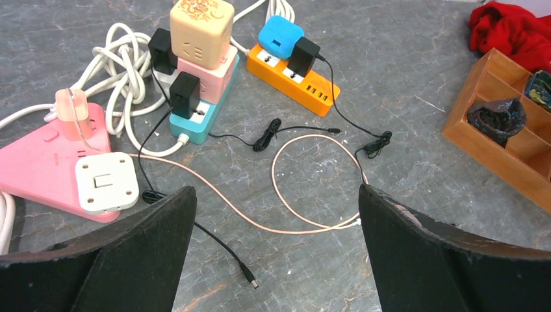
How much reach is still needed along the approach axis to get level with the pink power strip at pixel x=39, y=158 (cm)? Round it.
11 cm
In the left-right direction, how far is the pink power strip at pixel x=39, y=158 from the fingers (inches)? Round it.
10 in left
